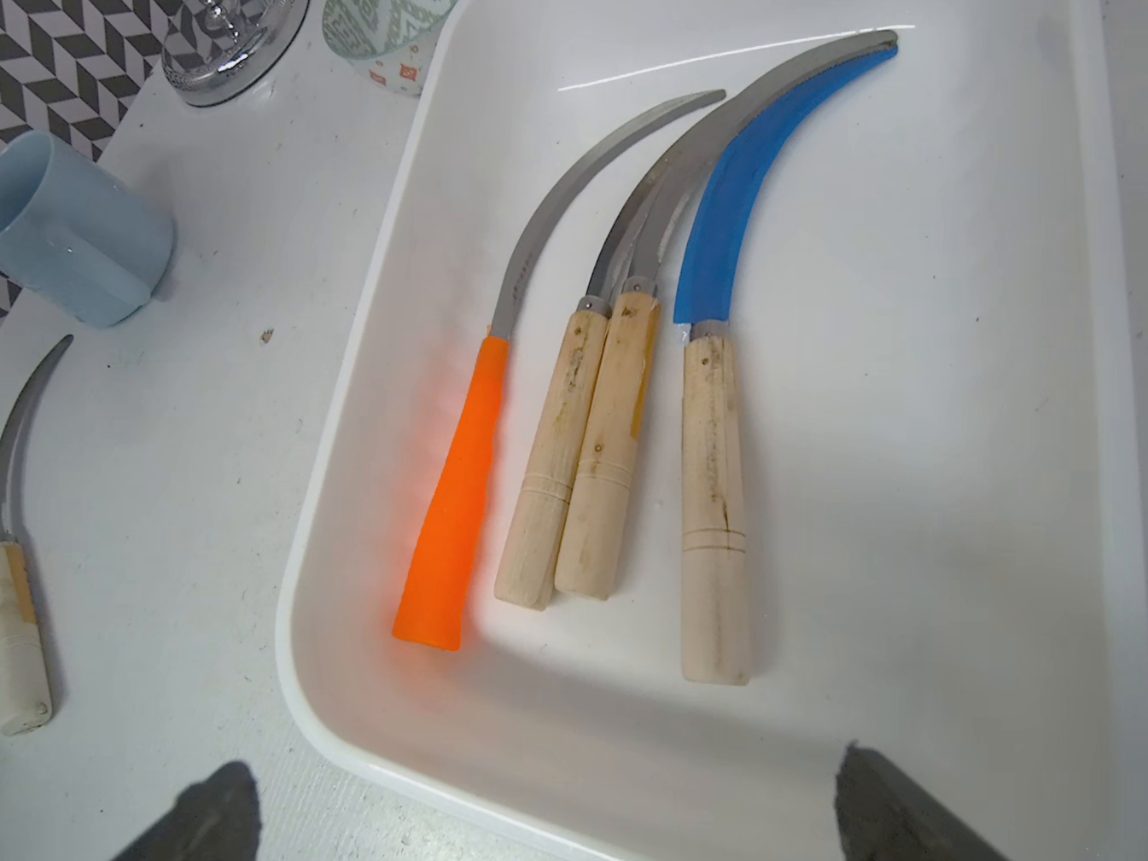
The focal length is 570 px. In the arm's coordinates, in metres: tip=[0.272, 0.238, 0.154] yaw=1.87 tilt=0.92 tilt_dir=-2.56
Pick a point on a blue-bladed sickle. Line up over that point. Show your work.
Blue-bladed sickle: pixel (716, 644)
Where the gripper would land: (631, 749)
Error right in the image ≈ 0.034 m
Error up in the image ≈ 0.031 m
Image right, in the arm's axes = (cos(yaw), sin(yaw)) = (cos(1.87), sin(1.87)) = (-0.295, 0.956)
Image up, in the arm's axes = (-sin(yaw), cos(yaw)) = (-0.956, -0.295)
Move = error right * image right + error up * image up = 0.034 * (-0.295, 0.956) + 0.031 * (-0.956, -0.295) = (-0.040, 0.023) m
Goal = tip + move = (0.272, 0.238) + (-0.040, 0.023) = (0.232, 0.261) m
Length of the move = sqrt((-0.040)^2 + 0.023^2) = 0.046 m
Lined up before moving (within 0.02 m)? 0.046 >= 0.02, so no
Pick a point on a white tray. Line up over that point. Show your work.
White tray: pixel (943, 481)
Where the gripper would land: (631, 749)
Error right in the image ≈ 0.117 m
Error up in the image ≈ 0.084 m
Image right, in the arm's axes = (cos(yaw), sin(yaw)) = (cos(1.87), sin(1.87)) = (-0.295, 0.956)
Image up, in the arm's axes = (-sin(yaw), cos(yaw)) = (-0.956, -0.295)
Move = error right * image right + error up * image up = 0.117 * (-0.295, 0.956) + 0.084 * (-0.956, -0.295) = (-0.115, 0.087) m
Goal = tip + move = (0.272, 0.238) + (-0.115, 0.087) = (0.157, 0.325) m
Length of the move = sqrt((-0.115)^2 + 0.087^2) = 0.144 m
Lined up before moving (within 0.02 m)? 0.144 >= 0.02, so no
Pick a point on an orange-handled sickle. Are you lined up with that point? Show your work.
Orange-handled sickle: pixel (448, 541)
Where the gripper would land: (631, 749)
Error right in the image ≈ -0.074 m
Error up in the image ≈ 0.077 m
Image right, in the arm's axes = (cos(yaw), sin(yaw)) = (cos(1.87), sin(1.87)) = (-0.295, 0.956)
Image up, in the arm's axes = (-sin(yaw), cos(yaw)) = (-0.956, -0.295)
Move = error right * image right + error up * image up = -0.074 * (-0.295, 0.956) + 0.077 * (-0.956, -0.295) = (-0.052, -0.093) m
Goal = tip + move = (0.272, 0.238) + (-0.052, -0.093) = (0.220, 0.145) m
Length of the move = sqrt((-0.052)^2 + (-0.093)^2) = 0.107 m
Lined up (within 0.02 m)? 0.107 >= 0.02, so no
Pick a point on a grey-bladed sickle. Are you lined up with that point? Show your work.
Grey-bladed sickle: pixel (676, 107)
Where the gripper would land: (631, 749)
Error right in the image ≈ 0.047 m
Error up in the image ≈ 0.288 m
Image right, in the arm's axes = (cos(yaw), sin(yaw)) = (cos(1.87), sin(1.87)) = (-0.295, 0.956)
Image up, in the arm's axes = (-sin(yaw), cos(yaw)) = (-0.956, -0.295)
Move = error right * image right + error up * image up = 0.047 * (-0.295, 0.956) + 0.288 * (-0.956, -0.295) = (-0.289, -0.040) m
Goal = tip + move = (0.272, 0.238) + (-0.289, -0.040) = (-0.017, 0.198) m
Length of the move = sqrt((-0.289)^2 + (-0.040)^2) = 0.292 m
Lined up (within 0.02 m)? 0.292 >= 0.02, so no
